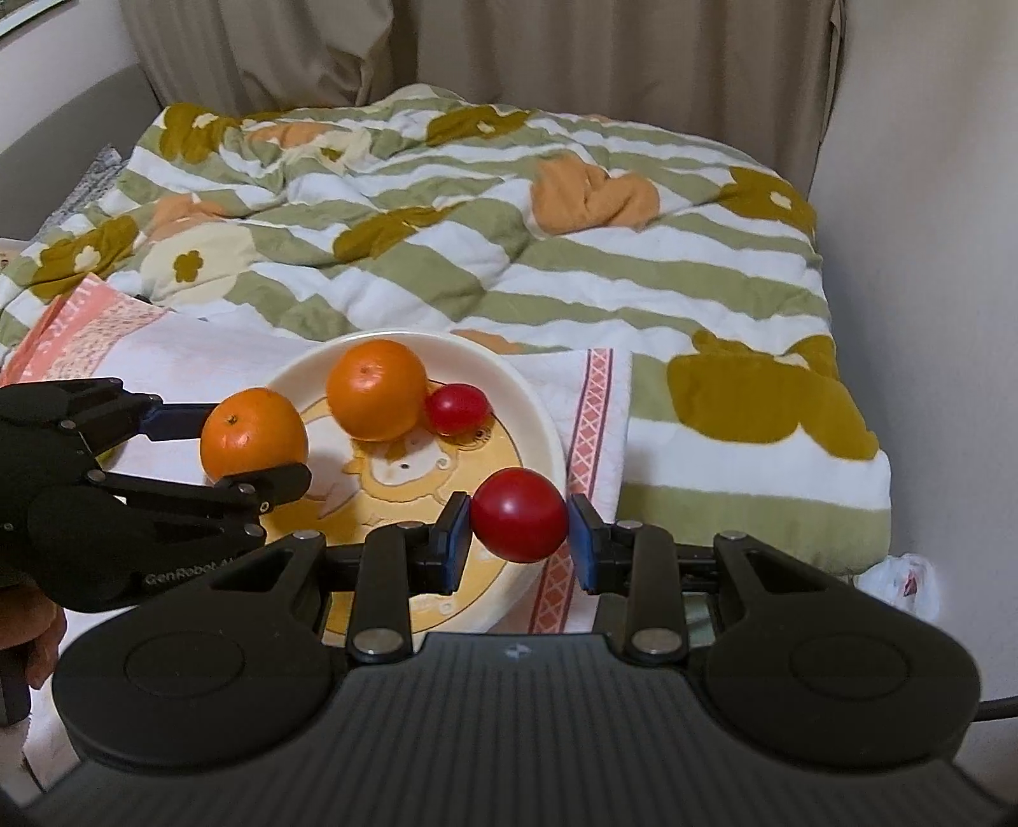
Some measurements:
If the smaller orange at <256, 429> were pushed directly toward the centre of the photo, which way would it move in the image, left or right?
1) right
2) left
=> 1
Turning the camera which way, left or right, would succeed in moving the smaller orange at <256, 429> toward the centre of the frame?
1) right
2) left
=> 2
